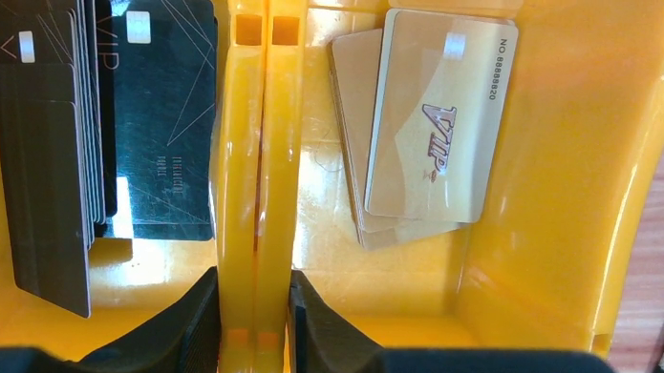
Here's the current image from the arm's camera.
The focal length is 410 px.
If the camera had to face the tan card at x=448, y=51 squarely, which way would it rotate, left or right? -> Right
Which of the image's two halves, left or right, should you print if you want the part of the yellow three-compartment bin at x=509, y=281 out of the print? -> Left
